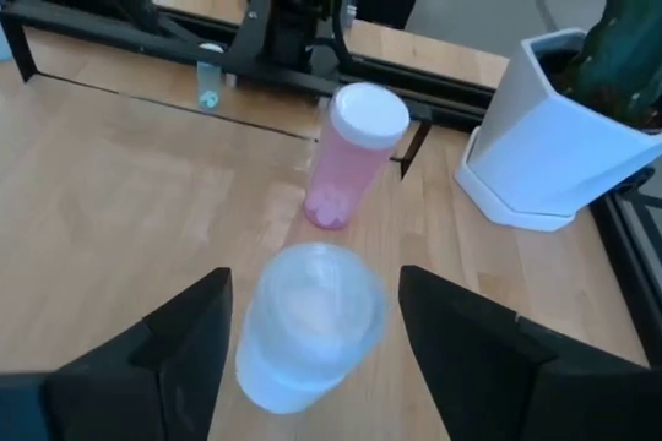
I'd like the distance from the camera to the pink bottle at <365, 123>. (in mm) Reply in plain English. From the viewpoint of this photo, the pink bottle at <365, 123> is 130 millimeters away.
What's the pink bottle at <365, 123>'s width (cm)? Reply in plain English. The pink bottle at <365, 123> has a width of 2.4 centimeters.
